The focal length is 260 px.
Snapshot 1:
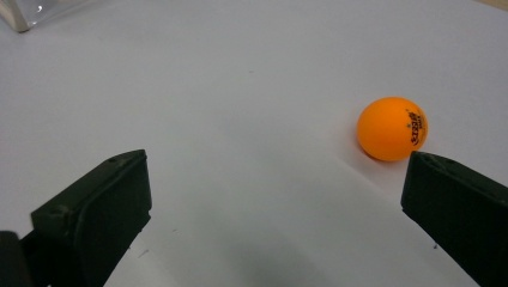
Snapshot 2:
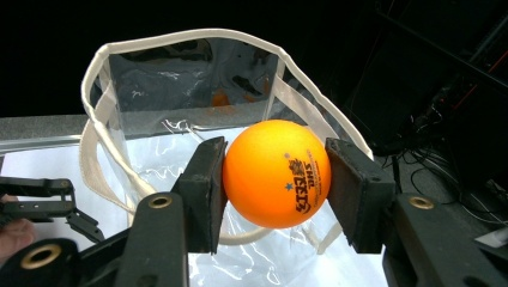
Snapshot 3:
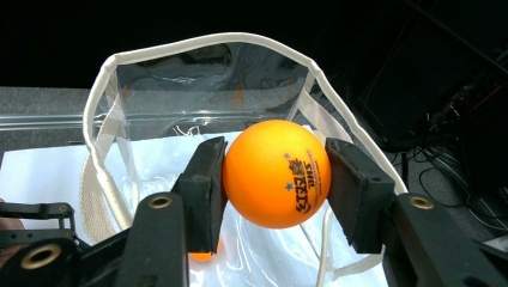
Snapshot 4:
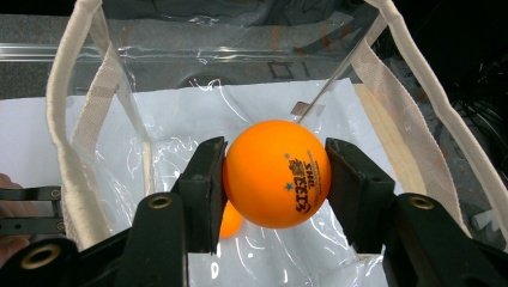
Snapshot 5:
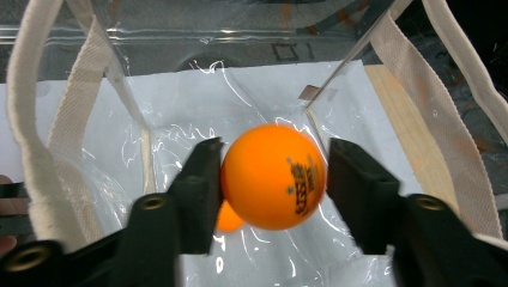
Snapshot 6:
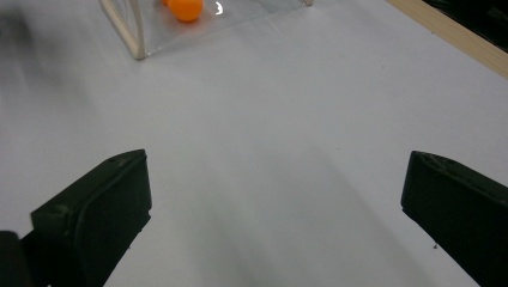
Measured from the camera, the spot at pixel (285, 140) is 9 inches away.
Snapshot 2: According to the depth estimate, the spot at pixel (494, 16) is 52 inches from the camera.
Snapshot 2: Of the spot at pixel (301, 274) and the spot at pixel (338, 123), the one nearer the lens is the spot at pixel (338, 123).
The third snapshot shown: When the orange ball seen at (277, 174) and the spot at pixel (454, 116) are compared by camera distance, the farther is the spot at pixel (454, 116).
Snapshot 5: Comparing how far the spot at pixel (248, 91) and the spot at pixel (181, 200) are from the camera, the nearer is the spot at pixel (181, 200).
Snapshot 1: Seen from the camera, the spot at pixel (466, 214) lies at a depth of 3 inches.
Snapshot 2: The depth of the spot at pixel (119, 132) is 13 inches.
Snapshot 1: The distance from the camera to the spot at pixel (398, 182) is 6 inches.
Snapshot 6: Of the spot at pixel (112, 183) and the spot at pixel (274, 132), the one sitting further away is the spot at pixel (274, 132).
